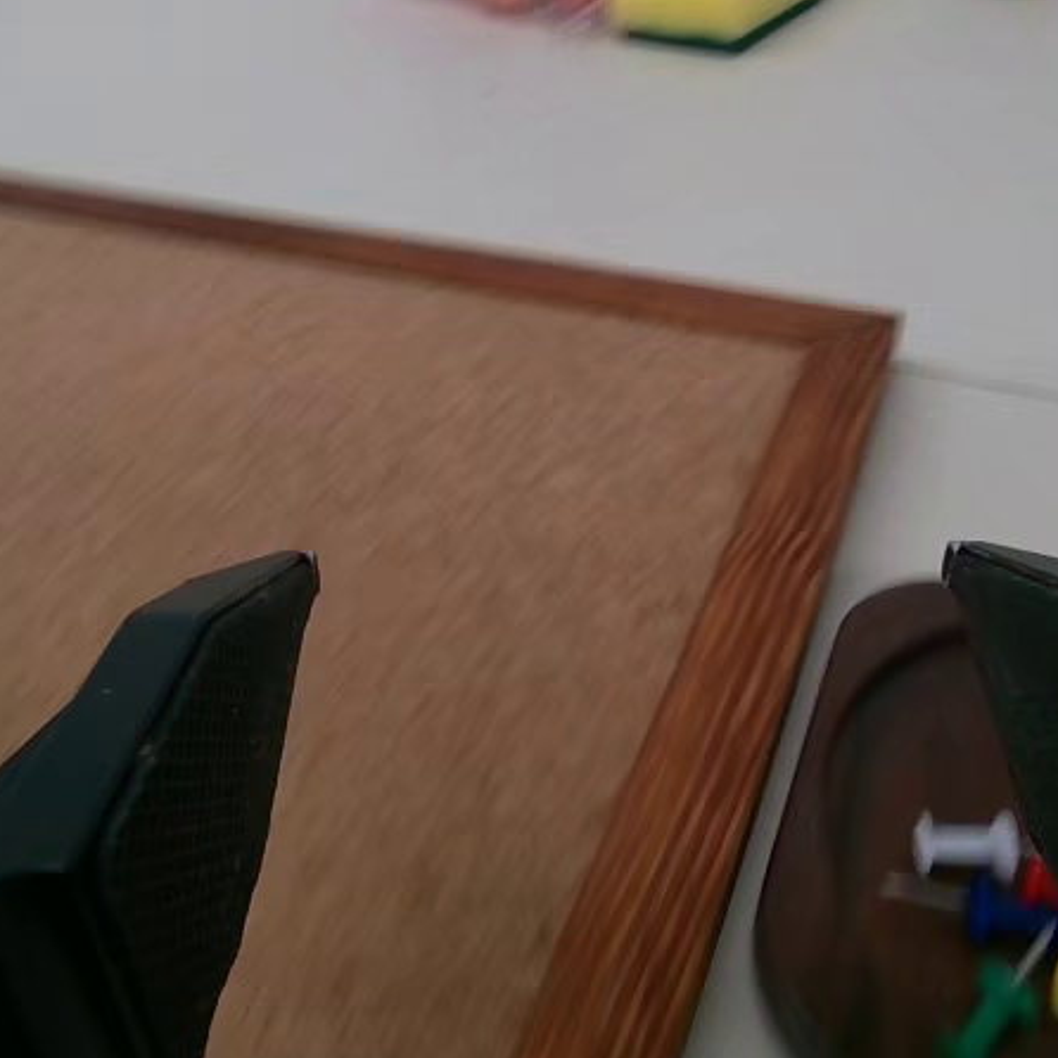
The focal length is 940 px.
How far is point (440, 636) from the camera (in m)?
0.19
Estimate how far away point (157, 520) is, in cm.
22.1
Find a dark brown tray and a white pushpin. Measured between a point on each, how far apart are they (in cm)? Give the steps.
Dark brown tray: at (867, 978), depth ≈ 13.7 cm
White pushpin: at (976, 848), depth ≈ 14.8 cm
Difference in the image plane ≈ 2.6 cm
Depth difference = 14.8 − 13.7 = 1.1 cm
Total distance = √(difference in the image plane² + depth difference²) = √(2.6² + 1.1²) = 2.8 cm
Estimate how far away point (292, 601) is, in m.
0.10
